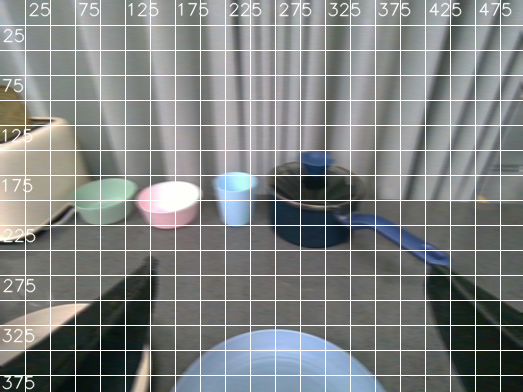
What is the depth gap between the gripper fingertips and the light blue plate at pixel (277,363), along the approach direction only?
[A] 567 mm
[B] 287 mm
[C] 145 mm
C

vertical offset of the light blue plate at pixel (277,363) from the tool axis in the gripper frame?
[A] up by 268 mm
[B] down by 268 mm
B

